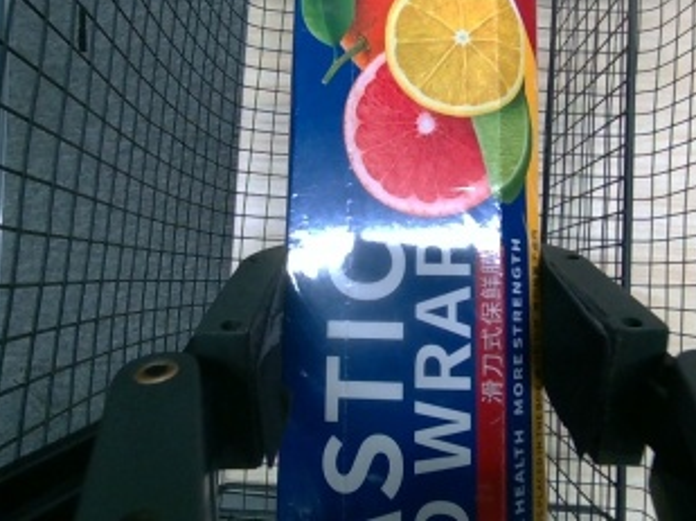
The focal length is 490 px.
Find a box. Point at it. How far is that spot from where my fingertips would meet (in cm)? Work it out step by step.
Where the fingertips would meet: pixel (404, 283), depth ≈ 11.4 cm
Box: pixel (413, 438), depth ≈ 8.4 cm
Forward = object depth − fingertip depth = 8.4 − 11.4 = -3.0 cm
Right of the fingertips ≈ -0.1 cm
Down from the fingertips ≈ 2.5 cm
Total distance = √(forward² + right² + down²) = √((-3.0)² + (-0.1)² + 2.5²) = 3.9 cm
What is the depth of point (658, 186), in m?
0.33
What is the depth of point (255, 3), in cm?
33.6
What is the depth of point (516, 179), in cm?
8.8
